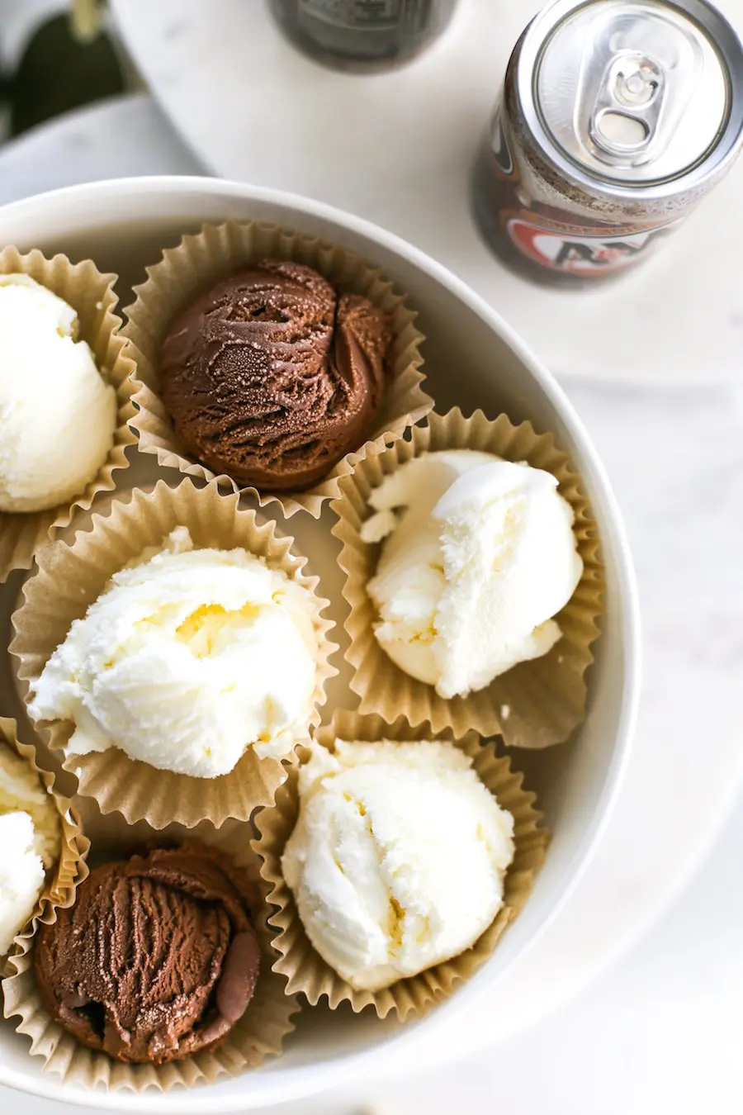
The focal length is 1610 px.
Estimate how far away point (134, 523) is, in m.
0.366
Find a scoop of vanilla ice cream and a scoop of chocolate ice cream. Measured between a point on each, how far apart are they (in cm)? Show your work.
Scoop of vanilla ice cream: at (186, 663), depth ≈ 34.0 cm
Scoop of chocolate ice cream: at (274, 373), depth ≈ 35.6 cm
Gap in the image plane ≈ 6.5 cm
Depth gap = 35.6 - 34.0 = 1.6 cm
Distance = √(gap in the image plane² + depth gap²) = √(6.5² + 1.6²) = 6.7 cm
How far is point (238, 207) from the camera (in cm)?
36.1
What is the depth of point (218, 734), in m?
0.342
